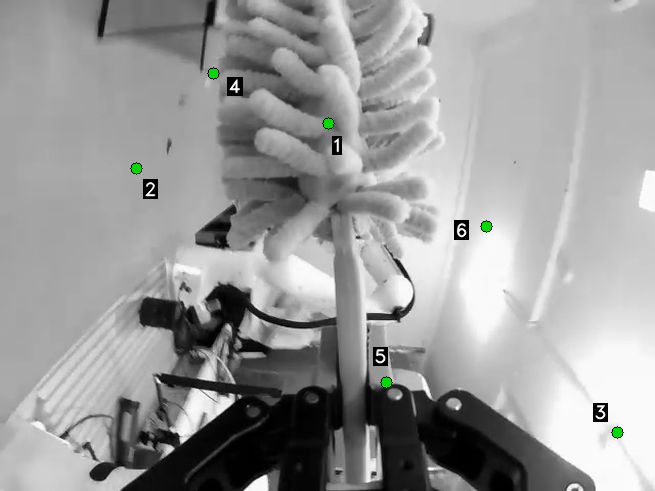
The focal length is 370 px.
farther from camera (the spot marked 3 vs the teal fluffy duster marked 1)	the spot marked 3
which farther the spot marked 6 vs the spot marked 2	the spot marked 6
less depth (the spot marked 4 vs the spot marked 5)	the spot marked 5
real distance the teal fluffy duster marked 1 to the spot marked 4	0.832 m
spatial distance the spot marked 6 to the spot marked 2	3.174 m
